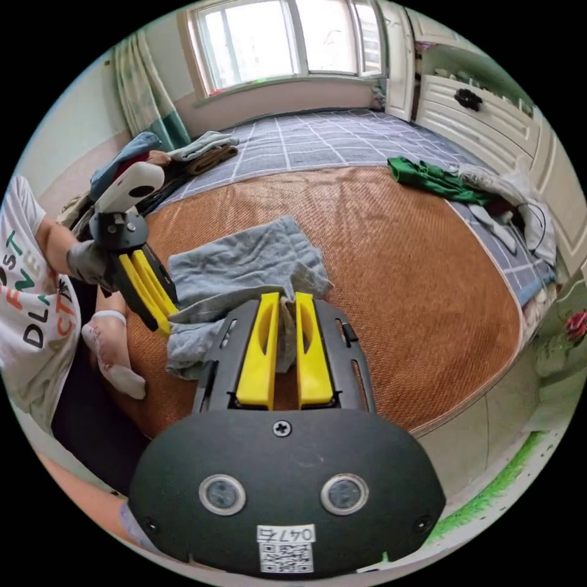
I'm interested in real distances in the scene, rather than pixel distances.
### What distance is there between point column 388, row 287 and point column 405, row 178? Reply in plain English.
About 16.6 in.

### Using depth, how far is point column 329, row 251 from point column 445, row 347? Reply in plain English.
Best guess: 10.9 in.

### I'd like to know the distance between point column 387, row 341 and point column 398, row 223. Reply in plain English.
Just about 11.6 in.

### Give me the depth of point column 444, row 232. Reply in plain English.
About 12.7 in from the camera.

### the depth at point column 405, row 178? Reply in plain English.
Around 15.8 in.

